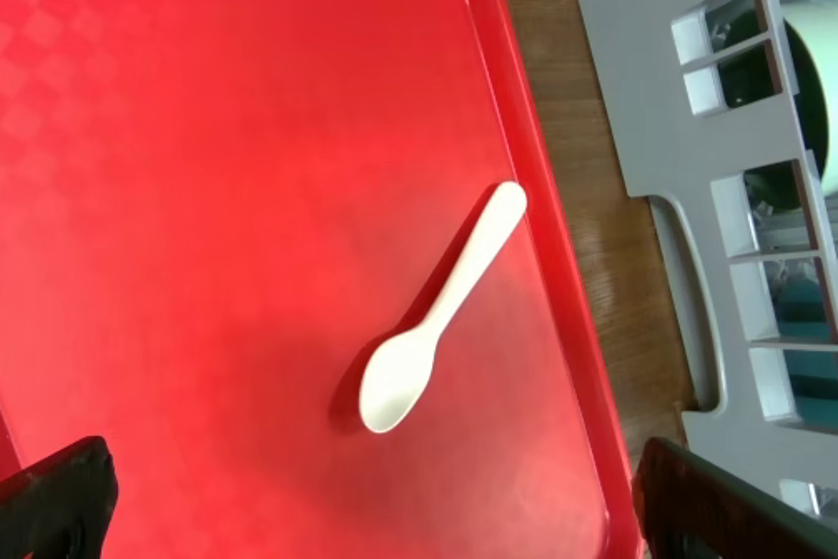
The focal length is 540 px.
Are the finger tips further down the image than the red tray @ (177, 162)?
Yep.
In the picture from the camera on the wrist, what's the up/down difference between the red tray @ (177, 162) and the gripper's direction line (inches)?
0.5 inches up.
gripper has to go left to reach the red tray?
Yep.
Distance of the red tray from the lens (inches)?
Around 9.2 inches.
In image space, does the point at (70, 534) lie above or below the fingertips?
Below.
